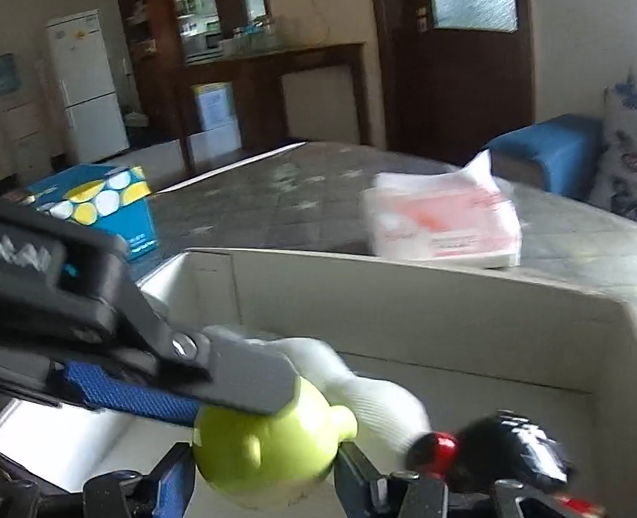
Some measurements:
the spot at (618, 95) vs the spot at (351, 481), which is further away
The spot at (618, 95).
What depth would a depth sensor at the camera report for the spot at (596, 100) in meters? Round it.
About 1.6m.
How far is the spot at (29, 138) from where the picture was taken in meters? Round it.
About 3.7m.
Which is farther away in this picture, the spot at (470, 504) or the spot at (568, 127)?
The spot at (568, 127).
